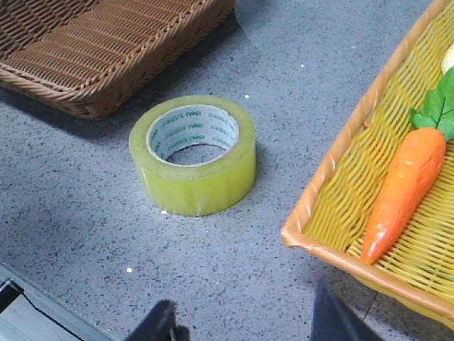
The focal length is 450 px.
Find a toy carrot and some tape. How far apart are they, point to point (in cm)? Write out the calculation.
Toy carrot: pixel (416, 165), depth ≈ 36.8 cm
Tape: pixel (207, 188), depth ≈ 37.7 cm
Offset in the image plane ≈ 17.1 cm
Depth offset = 37.7 - 36.8 = 0.9 cm
Total distance = √(offset in the image plane² + depth offset²) = √(17.1² + 0.9²) = 17.1 cm
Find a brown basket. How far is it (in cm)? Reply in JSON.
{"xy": [76, 52], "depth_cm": 56.1}
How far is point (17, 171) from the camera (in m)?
0.450
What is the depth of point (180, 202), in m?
0.388
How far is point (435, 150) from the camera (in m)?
0.375
